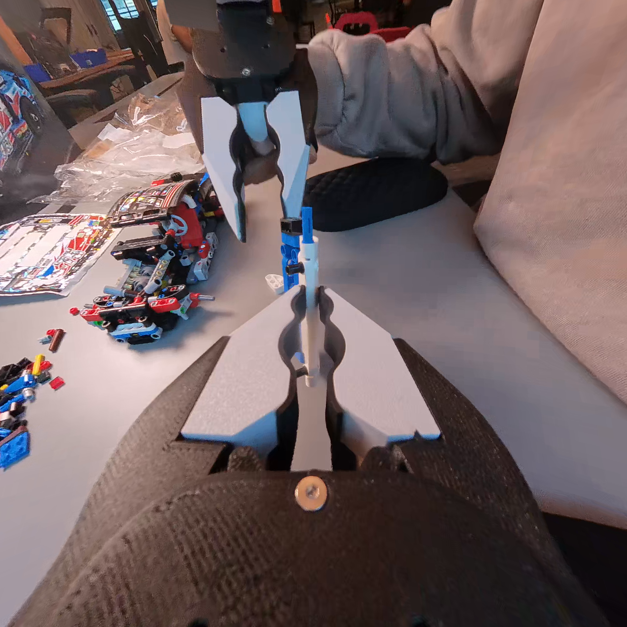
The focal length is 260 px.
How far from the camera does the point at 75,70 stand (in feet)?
7.489

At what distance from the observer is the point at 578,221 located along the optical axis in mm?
165

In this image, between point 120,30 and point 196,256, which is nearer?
point 196,256

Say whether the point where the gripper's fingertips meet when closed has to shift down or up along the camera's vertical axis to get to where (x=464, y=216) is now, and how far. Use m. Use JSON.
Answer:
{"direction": "up", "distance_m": 0.093}

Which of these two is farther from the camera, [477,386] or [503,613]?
[477,386]

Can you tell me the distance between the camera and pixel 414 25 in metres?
0.991

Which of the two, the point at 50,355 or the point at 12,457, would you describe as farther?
the point at 50,355

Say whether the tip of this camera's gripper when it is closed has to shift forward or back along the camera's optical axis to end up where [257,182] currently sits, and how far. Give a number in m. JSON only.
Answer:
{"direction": "forward", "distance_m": 0.098}

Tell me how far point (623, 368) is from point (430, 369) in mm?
151

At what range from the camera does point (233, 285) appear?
268 millimetres

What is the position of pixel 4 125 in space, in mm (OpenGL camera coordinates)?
(-492, 299, -418)

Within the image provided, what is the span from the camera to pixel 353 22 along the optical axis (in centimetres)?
106.7

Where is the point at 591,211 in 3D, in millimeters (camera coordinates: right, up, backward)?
(167, 61, -158)

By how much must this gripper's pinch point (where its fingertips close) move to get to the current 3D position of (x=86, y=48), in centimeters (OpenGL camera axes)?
(-339.6, 394.3, -378.0)

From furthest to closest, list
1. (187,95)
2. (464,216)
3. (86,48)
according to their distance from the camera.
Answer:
(86,48), (464,216), (187,95)

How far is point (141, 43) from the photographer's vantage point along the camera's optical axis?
2.091 metres

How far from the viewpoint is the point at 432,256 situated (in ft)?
0.846

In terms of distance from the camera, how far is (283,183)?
188 mm

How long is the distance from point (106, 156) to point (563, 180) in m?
0.589

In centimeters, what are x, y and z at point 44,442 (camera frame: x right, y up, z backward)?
(-19.1, -9.2, -18.7)

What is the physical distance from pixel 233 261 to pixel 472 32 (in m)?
0.309

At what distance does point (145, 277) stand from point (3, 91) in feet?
1.643

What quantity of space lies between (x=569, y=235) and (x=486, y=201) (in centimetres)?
8.8

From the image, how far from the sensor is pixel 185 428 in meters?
0.065

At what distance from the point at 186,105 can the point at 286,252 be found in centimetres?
13.1

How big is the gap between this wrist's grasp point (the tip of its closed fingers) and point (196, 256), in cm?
19.8

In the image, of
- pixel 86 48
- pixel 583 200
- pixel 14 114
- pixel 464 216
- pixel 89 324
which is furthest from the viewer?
pixel 86 48
